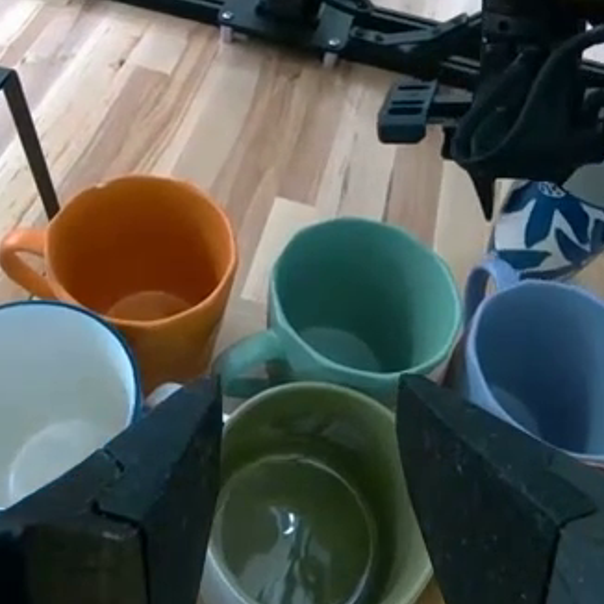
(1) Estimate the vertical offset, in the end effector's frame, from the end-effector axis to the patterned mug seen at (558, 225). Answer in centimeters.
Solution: The TCP, moving up or down in the end effector's frame to center on the patterned mug seen at (558, 225), needs to go 3.4 centimeters down.
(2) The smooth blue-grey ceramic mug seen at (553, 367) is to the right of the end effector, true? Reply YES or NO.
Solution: YES
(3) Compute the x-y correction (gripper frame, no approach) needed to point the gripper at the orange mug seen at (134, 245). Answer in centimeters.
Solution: Aligning the claw with the orange mug seen at (134, 245) in the gripper frame takes 7.9 centimeters left and 2.7 centimeters down.
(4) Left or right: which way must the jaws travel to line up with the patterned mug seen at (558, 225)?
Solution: My answer: right.
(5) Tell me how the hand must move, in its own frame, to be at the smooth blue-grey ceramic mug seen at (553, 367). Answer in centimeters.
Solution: Move 13.8 centimeters right, 8.3 centimeters down and 18.1 centimeters forward.
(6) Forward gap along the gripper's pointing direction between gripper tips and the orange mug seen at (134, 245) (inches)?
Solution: I'd say 8.3 inches.
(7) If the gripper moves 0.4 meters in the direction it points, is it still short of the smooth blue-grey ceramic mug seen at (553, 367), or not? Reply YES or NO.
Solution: NO
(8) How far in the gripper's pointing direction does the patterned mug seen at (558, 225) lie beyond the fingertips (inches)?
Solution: 11.5 inches ahead.
